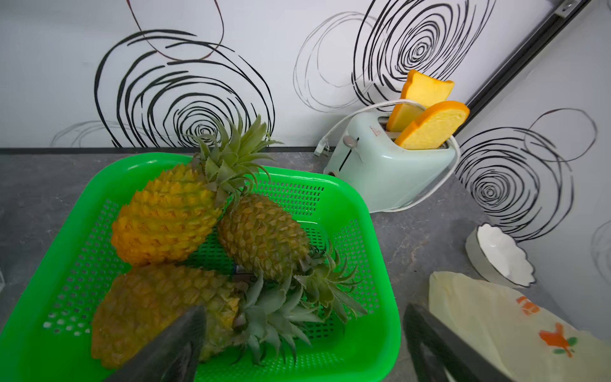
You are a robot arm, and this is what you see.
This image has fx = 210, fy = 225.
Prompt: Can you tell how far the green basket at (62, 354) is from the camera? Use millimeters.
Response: 187 mm

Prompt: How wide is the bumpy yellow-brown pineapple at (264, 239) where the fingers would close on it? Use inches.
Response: 4.4 in

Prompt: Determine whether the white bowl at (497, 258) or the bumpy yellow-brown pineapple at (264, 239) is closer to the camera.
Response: The bumpy yellow-brown pineapple

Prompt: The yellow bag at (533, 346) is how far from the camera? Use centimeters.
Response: 26.2 cm

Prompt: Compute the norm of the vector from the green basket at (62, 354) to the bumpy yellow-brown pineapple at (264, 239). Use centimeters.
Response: 20.0 cm

